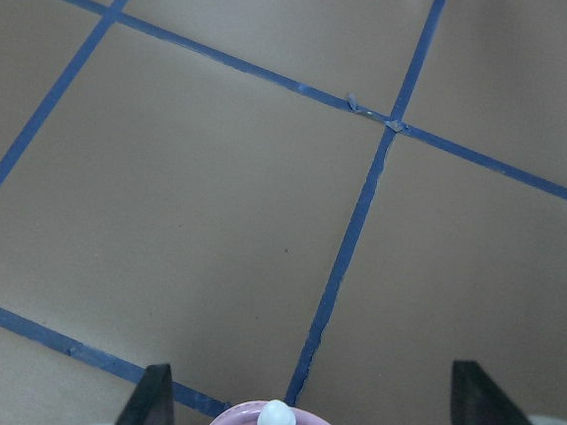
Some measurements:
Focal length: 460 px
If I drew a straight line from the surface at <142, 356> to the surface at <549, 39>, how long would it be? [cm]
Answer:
42.6
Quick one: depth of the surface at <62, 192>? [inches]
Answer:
12.4
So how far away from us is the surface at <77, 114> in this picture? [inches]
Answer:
13.3
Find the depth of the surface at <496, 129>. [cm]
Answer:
37.2
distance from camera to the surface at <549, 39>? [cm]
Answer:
40.9
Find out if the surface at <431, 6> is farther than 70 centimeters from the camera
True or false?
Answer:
False.
